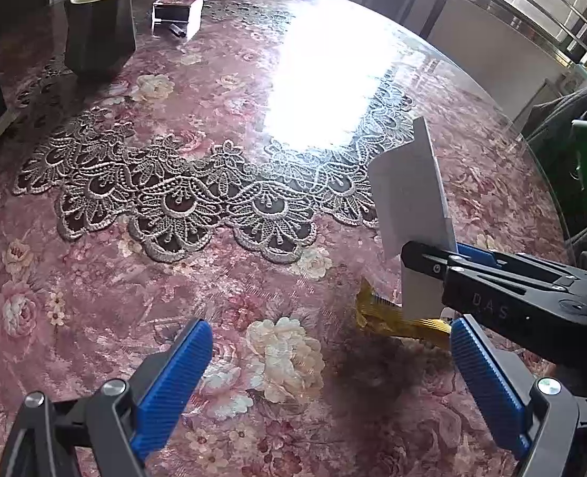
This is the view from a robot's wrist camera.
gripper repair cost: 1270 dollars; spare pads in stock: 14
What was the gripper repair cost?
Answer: 1270 dollars
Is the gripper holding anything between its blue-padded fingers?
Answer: No, the blue-padded fingers are open with nothing held between them.
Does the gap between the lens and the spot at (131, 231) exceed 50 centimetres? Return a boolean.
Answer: false
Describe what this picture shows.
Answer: A gripper with blue-padded fingers is over a shiny table with a pink floral and lace pattern, with a gold wrapper and a white piece that looks like paper or card near its right finger, and a dark container at the far side.
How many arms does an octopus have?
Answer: An octopus has eight arms.
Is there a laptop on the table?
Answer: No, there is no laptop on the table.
